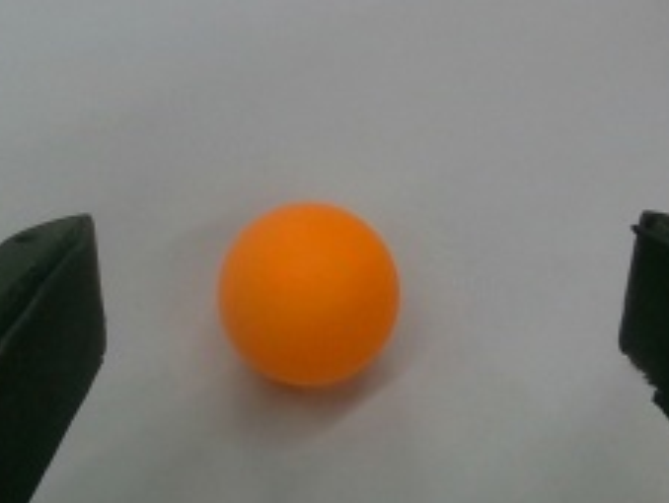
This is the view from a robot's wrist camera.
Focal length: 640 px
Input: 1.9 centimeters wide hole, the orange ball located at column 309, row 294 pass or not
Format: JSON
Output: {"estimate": false}
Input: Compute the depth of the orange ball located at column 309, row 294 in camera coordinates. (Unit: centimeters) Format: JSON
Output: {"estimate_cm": 12.9}
